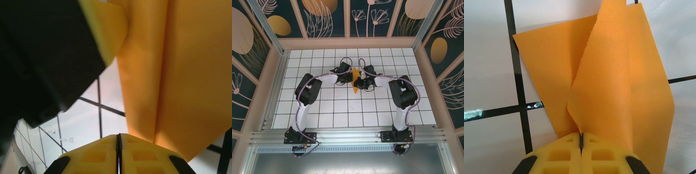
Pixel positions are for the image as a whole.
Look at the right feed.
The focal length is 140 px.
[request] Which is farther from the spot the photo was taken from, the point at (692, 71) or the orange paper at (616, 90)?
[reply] The point at (692, 71).
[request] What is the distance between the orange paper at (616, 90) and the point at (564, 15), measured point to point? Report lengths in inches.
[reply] The distance is about 2.3 inches.
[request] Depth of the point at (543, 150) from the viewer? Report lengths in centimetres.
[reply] The point at (543, 150) sits about 6.9 centimetres away.
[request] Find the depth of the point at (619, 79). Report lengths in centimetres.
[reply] 8.5 centimetres from the camera.
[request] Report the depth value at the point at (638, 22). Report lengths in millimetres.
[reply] Maybe 116 millimetres.
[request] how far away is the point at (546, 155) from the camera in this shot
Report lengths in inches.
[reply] It's roughly 2.6 inches from the lens.
